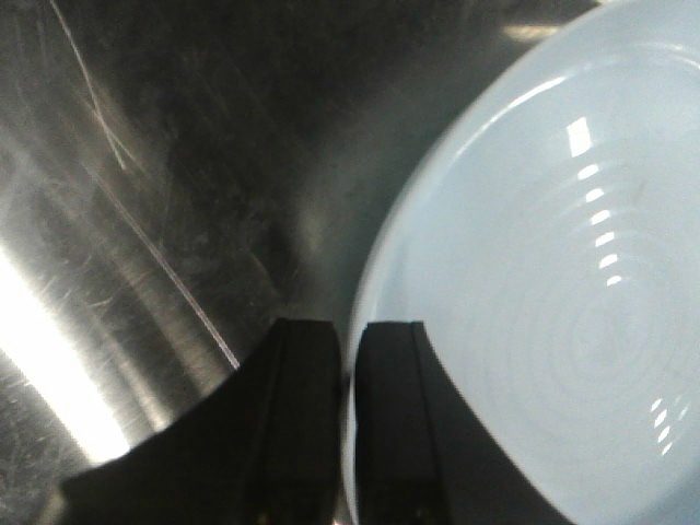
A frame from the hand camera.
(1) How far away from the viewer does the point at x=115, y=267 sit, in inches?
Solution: 5.3 inches
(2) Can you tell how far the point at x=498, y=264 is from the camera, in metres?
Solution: 0.151 metres
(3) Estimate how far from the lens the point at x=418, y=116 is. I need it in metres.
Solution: 0.147 metres
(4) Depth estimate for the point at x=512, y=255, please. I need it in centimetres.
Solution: 15.2 centimetres
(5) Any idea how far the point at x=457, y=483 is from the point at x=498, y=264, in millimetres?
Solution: 94 millimetres
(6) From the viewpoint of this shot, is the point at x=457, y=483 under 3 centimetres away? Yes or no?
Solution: no
